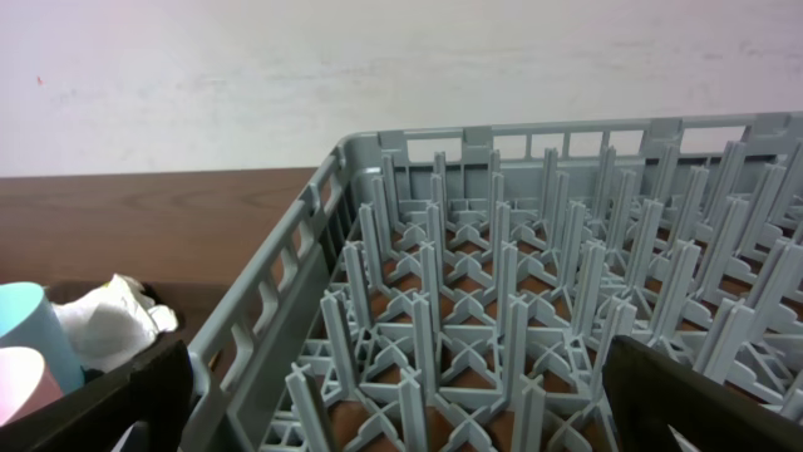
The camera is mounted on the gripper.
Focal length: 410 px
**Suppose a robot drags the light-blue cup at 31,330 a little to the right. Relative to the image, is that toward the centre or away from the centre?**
Toward the centre.

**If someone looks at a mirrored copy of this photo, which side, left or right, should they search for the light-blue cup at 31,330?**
Right.

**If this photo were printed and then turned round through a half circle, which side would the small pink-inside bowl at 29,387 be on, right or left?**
Right.

